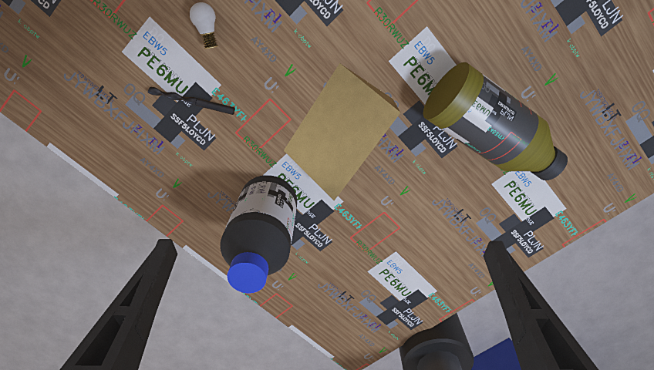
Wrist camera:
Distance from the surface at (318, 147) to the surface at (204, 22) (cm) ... 14
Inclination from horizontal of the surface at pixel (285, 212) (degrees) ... 90
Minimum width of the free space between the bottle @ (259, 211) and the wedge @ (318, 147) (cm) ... 3
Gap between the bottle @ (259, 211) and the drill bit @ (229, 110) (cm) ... 7
